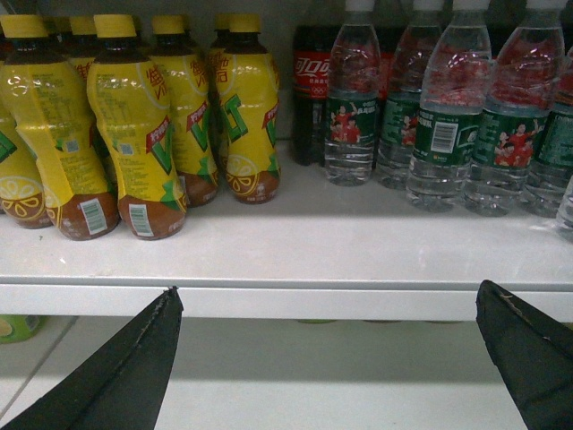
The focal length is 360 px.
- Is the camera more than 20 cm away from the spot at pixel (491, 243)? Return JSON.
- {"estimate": true}
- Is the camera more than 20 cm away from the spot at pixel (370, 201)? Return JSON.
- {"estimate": true}
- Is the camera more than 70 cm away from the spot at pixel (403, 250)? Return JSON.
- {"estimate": false}
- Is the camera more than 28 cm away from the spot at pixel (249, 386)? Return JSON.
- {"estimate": true}
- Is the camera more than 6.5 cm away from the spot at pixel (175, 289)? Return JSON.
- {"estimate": true}
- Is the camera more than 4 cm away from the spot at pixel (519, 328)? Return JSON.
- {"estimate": true}
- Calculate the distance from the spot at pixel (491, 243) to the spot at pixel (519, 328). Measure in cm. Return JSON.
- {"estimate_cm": 32.3}
